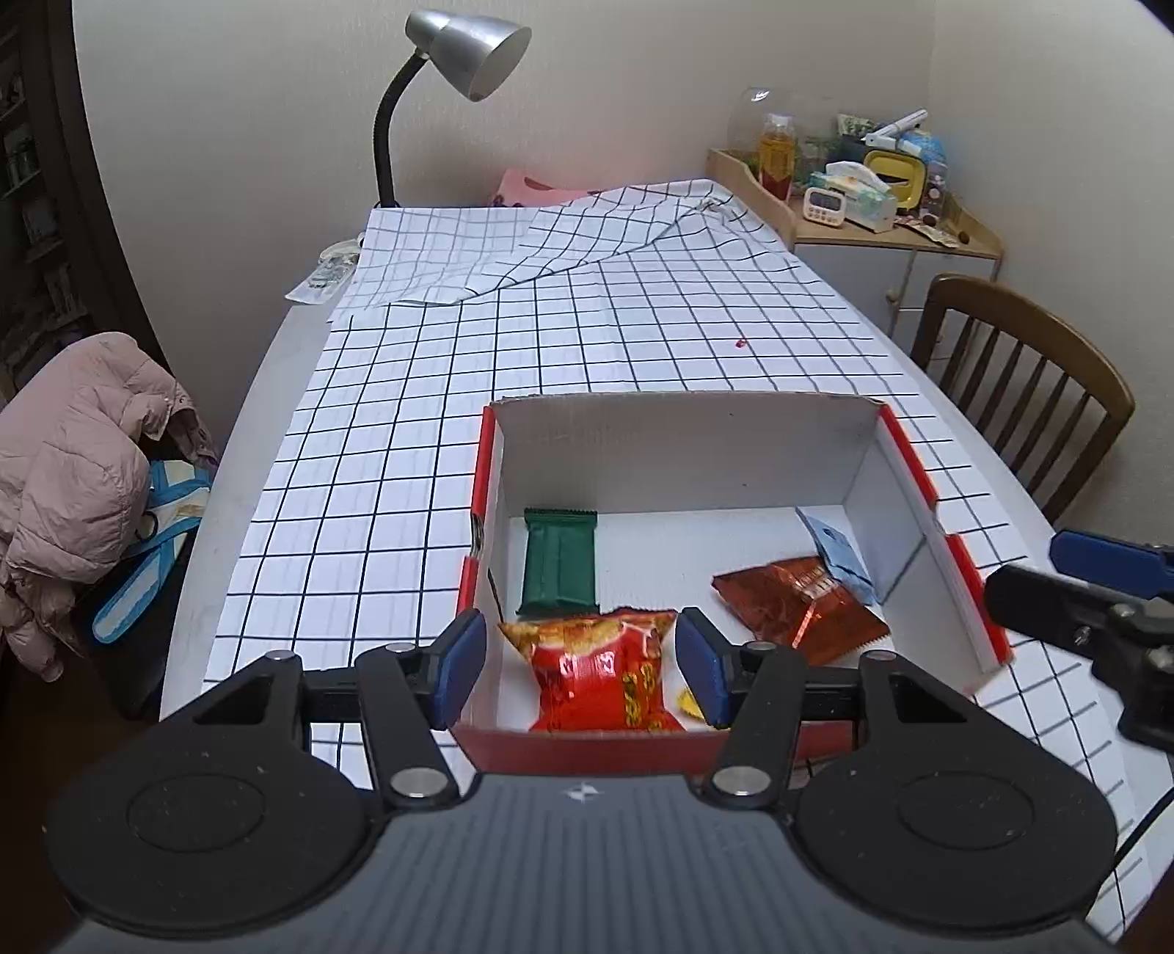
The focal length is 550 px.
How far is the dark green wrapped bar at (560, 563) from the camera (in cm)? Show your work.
Actual size ≈ 5.0 cm
Opposite edges: (524, 563), (595, 563)
Apparent size = 595 - 524 = 71 px
Distance from the camera = focal length × actual size / apparent size = 550 × 5.0 / 71 = 38.7 cm
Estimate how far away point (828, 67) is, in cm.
83.5
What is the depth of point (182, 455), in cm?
90.1
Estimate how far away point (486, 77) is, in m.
0.603
